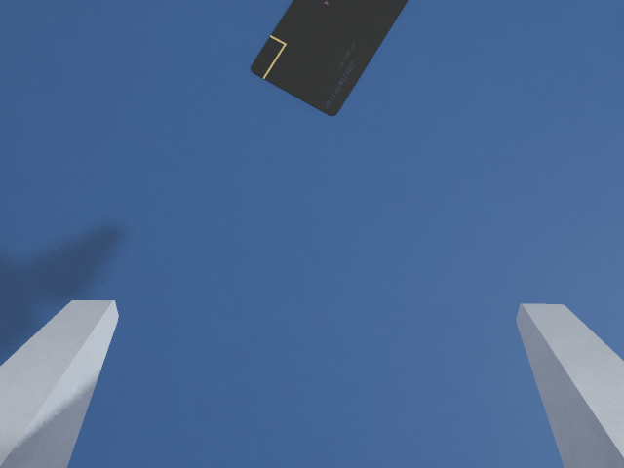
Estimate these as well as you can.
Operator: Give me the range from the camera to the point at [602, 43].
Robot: around 279 millimetres
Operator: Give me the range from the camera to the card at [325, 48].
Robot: around 294 millimetres
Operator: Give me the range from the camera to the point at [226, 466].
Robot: around 269 millimetres
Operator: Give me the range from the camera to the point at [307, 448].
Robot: around 266 millimetres
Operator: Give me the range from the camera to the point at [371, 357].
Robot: around 269 millimetres
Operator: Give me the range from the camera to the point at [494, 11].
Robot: around 288 millimetres
